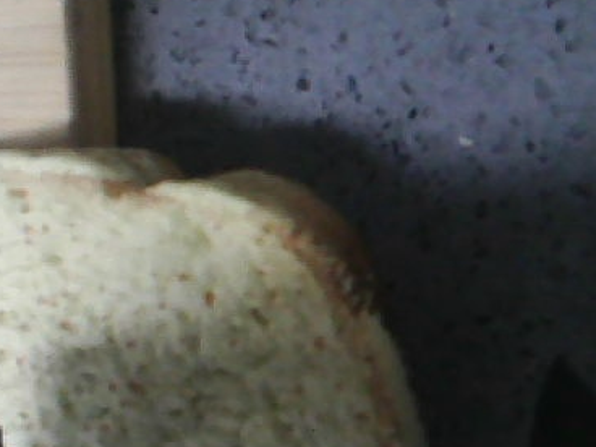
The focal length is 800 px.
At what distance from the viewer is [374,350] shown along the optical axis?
0.12 meters

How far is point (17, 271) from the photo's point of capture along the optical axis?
13.4 centimetres

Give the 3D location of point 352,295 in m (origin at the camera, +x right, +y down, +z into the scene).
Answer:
(0.008, 0.011, 0.119)

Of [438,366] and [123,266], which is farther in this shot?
[438,366]

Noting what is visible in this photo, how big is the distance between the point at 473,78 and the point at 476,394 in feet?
0.18

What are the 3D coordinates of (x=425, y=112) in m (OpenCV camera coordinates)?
(0.022, -0.020, 0.143)

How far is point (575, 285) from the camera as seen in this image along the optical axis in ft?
0.46

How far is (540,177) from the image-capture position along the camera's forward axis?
139 millimetres

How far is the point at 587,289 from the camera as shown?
5.48 inches

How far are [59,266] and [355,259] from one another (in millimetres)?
49

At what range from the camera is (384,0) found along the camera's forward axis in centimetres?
14.3

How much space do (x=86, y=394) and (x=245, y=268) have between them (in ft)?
0.12

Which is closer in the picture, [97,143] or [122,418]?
[122,418]

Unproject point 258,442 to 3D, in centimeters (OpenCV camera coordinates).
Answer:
(-0.6, 3.5, 12.5)

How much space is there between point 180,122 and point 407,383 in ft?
0.22

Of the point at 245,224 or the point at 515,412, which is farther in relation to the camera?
the point at 515,412

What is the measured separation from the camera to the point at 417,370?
0.15m

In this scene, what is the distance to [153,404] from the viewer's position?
0.13 metres

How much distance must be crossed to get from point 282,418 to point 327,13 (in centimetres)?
7.2

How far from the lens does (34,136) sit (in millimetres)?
150

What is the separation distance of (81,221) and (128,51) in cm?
4.5
